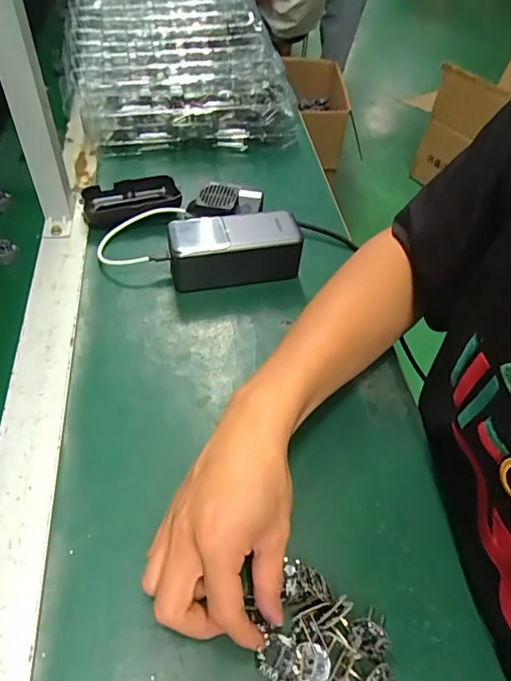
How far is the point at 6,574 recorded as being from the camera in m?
0.301

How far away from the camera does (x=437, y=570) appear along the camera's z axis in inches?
12.79

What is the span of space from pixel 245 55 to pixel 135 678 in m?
0.726

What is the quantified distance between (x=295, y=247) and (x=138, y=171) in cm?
29.2

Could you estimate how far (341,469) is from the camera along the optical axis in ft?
1.199

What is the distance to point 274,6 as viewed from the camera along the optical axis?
154.3 cm

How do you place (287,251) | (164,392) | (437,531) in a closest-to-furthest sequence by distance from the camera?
(437,531), (164,392), (287,251)

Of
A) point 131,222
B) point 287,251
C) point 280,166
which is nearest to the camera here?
point 287,251

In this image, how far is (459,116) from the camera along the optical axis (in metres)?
1.734

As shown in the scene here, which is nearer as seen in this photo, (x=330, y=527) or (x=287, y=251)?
(x=330, y=527)

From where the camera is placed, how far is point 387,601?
315mm

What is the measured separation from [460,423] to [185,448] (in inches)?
7.89

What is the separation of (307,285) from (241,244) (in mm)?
85

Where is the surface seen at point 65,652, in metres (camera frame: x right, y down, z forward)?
(-0.115, 0.189, 0.276)

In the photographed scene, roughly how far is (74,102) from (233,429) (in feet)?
1.704

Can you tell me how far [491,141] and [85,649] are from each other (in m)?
0.403

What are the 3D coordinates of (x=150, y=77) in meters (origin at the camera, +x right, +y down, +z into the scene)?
(-0.136, -0.338, 0.615)

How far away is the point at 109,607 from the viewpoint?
11.68 inches

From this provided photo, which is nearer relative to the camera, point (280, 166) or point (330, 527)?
point (330, 527)

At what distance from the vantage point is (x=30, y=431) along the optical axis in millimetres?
366

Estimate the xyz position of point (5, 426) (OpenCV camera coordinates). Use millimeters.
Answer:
(-200, 69, 366)

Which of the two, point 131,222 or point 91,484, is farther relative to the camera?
point 131,222

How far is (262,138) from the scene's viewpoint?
64.9cm
